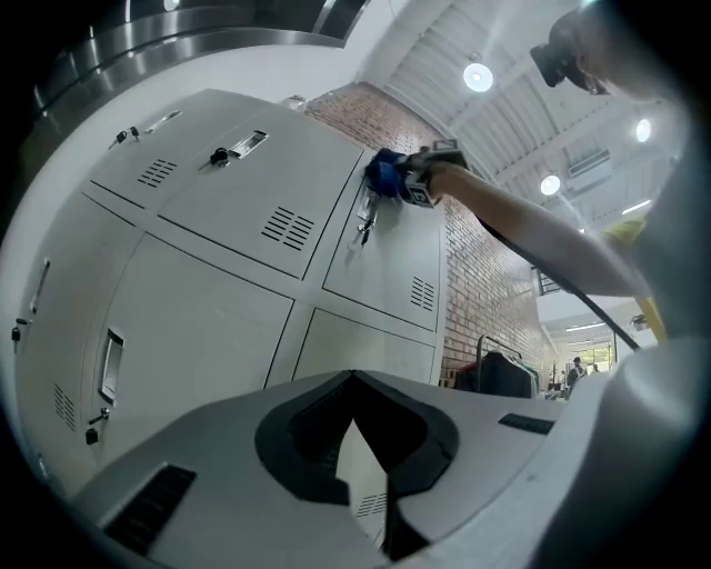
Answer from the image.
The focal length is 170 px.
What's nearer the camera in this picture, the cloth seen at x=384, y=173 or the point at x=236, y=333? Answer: point at x=236, y=333
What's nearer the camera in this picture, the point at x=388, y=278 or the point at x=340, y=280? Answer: point at x=340, y=280
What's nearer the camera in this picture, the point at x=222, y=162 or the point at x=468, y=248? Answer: point at x=222, y=162
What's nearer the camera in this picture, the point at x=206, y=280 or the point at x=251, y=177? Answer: point at x=206, y=280
